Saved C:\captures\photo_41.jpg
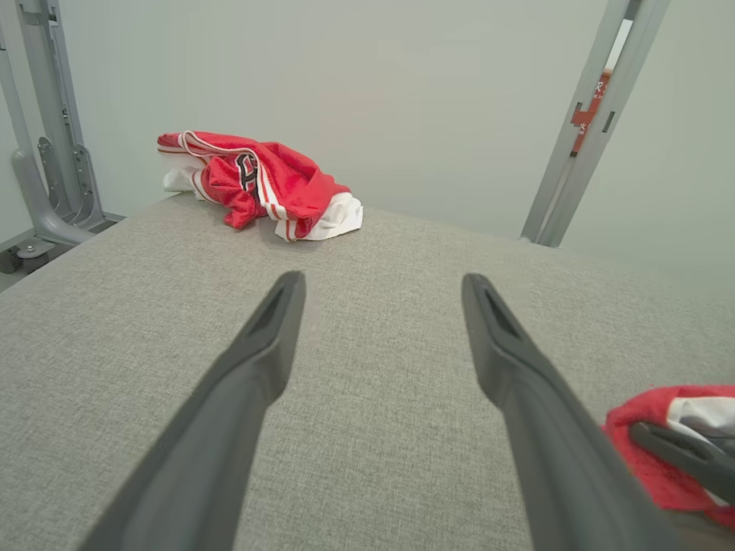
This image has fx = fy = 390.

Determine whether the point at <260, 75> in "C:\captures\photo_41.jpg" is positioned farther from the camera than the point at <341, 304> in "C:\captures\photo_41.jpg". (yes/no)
Yes

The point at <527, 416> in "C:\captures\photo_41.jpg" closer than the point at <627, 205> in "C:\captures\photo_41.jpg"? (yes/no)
Yes

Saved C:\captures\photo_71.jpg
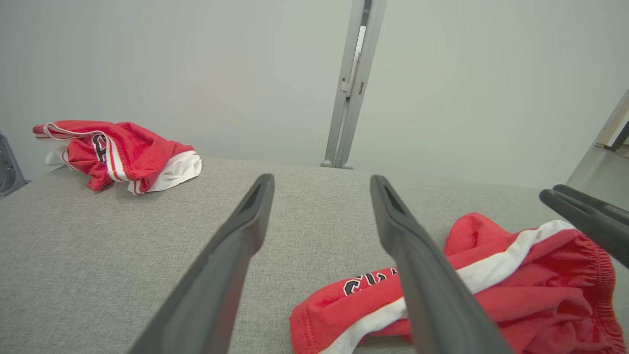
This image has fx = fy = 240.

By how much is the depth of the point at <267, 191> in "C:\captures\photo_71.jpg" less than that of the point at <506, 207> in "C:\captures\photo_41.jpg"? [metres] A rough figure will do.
0.65

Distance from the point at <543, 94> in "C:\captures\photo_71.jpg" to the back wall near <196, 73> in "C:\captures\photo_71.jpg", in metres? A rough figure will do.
1.06

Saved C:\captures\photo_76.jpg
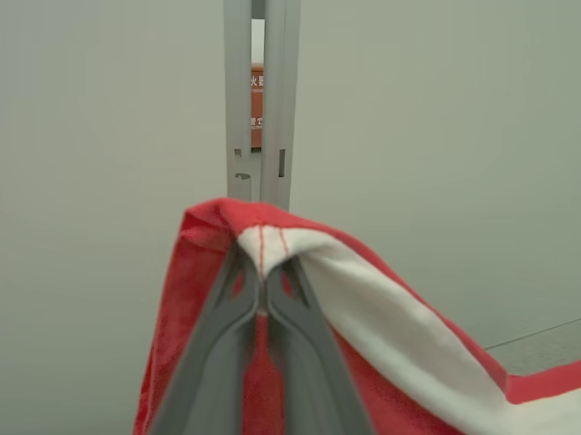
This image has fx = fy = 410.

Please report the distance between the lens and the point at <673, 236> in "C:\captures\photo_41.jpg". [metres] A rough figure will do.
0.70

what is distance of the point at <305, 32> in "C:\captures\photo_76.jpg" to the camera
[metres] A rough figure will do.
0.47

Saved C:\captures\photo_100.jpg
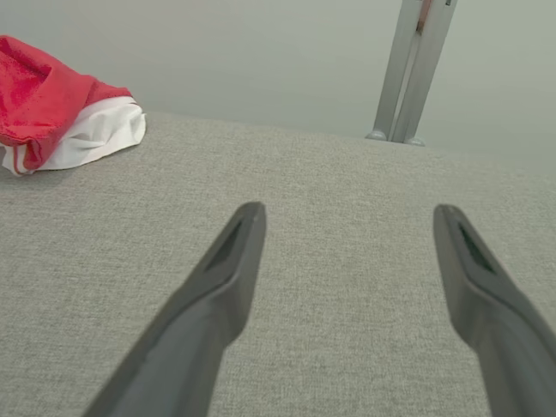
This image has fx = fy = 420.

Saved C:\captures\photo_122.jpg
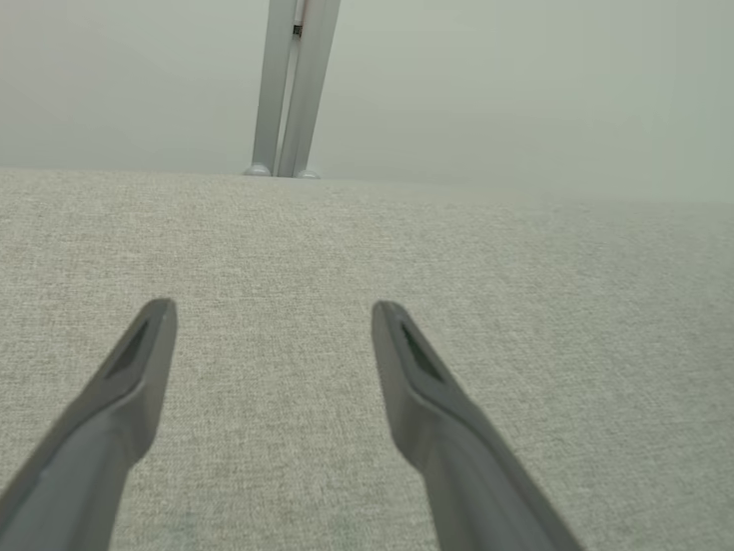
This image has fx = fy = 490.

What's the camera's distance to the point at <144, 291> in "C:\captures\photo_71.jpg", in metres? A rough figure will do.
0.20

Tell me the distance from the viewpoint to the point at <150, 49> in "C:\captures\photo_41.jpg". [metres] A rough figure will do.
0.72

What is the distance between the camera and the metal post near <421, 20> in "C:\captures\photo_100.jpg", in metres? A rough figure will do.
0.61

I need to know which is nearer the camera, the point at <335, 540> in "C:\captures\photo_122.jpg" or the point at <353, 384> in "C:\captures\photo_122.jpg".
point at <335, 540> in "C:\captures\photo_122.jpg"

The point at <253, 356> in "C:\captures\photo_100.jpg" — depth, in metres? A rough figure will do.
0.20

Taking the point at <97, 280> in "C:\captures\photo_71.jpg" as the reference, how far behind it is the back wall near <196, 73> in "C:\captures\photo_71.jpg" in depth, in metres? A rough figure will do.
0.43

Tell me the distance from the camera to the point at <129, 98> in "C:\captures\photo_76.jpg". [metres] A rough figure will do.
0.42

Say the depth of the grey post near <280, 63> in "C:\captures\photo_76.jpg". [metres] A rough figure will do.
0.47

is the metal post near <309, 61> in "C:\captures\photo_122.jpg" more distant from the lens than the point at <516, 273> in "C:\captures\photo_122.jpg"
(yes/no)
Yes

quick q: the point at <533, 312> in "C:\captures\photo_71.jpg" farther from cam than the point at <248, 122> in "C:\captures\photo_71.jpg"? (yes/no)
No

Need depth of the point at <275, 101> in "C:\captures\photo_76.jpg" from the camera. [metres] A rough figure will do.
0.48

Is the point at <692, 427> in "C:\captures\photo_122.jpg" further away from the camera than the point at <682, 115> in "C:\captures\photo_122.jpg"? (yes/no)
No

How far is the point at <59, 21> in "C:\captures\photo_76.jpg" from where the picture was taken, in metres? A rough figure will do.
0.37

